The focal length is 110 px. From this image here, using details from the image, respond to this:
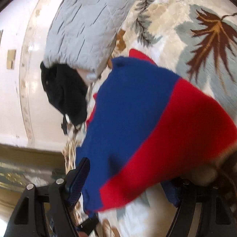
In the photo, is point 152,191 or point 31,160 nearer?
point 152,191

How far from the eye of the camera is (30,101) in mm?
778

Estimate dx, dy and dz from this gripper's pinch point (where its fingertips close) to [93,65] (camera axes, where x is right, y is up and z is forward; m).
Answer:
(-0.079, 0.208, 0.182)

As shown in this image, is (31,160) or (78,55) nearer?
(78,55)

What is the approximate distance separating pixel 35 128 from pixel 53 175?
0.57 meters

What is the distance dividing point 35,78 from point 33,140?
85.7 cm

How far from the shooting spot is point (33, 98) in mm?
774

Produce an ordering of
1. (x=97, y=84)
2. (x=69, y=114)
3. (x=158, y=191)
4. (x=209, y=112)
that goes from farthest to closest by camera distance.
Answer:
1. (x=69, y=114)
2. (x=97, y=84)
3. (x=158, y=191)
4. (x=209, y=112)

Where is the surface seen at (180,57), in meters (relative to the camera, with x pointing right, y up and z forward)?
(0.072, 0.075, 0.105)

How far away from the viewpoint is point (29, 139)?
1068mm

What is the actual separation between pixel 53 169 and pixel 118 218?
1232 millimetres

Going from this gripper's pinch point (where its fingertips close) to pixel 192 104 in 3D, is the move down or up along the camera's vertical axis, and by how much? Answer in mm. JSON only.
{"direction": "up", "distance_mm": 60}

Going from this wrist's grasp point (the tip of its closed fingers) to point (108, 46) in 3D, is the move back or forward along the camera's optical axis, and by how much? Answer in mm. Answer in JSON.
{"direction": "forward", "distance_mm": 150}

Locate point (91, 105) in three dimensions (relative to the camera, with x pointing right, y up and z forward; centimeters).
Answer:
(-10.3, 5.2, 41.7)

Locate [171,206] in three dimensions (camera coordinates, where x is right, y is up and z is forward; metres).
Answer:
(0.054, -0.089, 0.079)

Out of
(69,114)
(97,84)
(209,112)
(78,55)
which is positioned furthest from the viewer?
(69,114)

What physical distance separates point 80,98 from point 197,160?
506 millimetres

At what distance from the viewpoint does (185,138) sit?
0.08 metres

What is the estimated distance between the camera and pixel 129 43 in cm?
21.8

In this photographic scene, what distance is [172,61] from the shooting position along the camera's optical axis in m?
0.12

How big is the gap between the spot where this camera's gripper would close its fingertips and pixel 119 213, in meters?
0.12

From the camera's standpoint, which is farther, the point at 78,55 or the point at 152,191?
the point at 78,55

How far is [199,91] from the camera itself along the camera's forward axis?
0.238ft

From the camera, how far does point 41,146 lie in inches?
44.52

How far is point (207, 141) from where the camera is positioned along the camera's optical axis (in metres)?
0.06

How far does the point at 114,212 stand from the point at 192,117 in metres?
0.22

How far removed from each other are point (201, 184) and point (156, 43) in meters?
0.19
